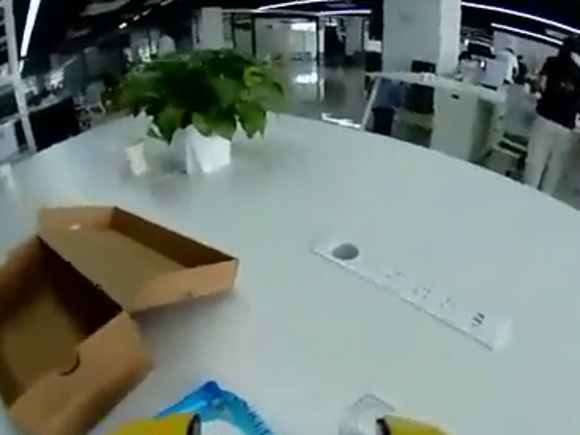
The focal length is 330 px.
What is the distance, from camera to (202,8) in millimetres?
5273

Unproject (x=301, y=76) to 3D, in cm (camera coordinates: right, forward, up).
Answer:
(22.5, 593.3, 269.8)

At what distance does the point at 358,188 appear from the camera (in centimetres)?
67.8

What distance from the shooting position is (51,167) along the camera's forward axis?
100.2cm

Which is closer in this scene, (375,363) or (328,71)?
(375,363)

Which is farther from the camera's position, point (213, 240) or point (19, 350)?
point (213, 240)

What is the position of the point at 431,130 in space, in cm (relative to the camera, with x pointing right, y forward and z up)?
(173.6, 379.2, 113.1)

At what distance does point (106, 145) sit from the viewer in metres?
1.134

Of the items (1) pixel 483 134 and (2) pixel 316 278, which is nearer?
(2) pixel 316 278

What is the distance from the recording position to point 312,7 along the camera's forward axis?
5.447m

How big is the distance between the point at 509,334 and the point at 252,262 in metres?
0.363

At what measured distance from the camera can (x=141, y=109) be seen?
0.671 metres

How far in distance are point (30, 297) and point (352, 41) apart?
636.3cm

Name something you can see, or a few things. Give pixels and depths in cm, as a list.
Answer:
- box (59, 333): 34.0 cm

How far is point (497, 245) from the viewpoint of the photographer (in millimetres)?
495

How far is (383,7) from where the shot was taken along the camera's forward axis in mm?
4656

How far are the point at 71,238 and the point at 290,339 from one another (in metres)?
0.350

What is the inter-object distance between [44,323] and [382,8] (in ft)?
20.933
